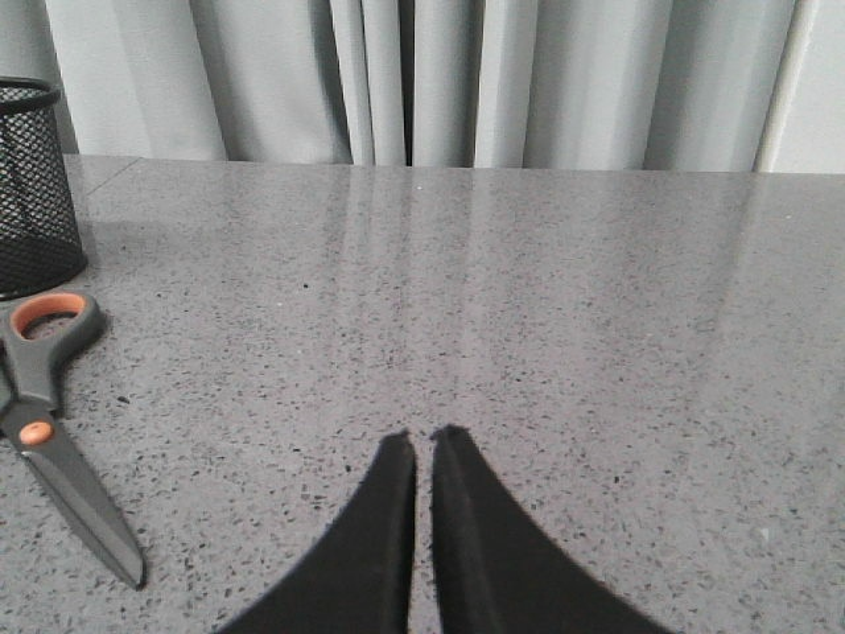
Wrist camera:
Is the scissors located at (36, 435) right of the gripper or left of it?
left
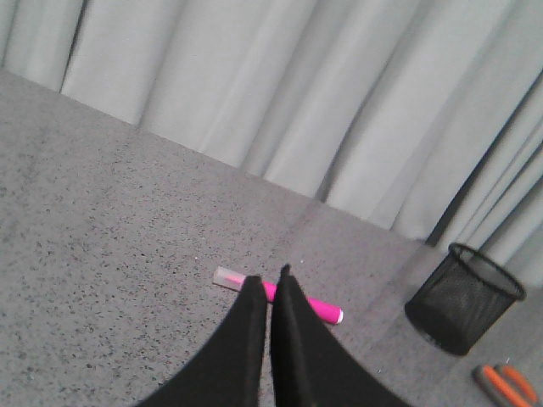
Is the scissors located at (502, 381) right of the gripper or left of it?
right
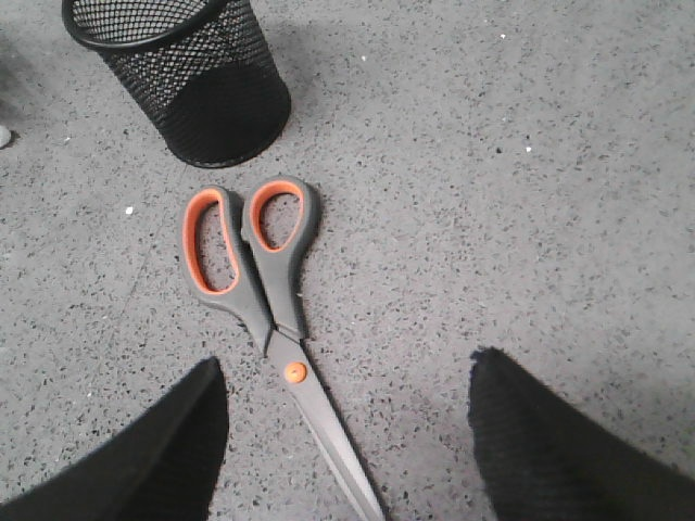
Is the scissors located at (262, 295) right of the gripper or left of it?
left
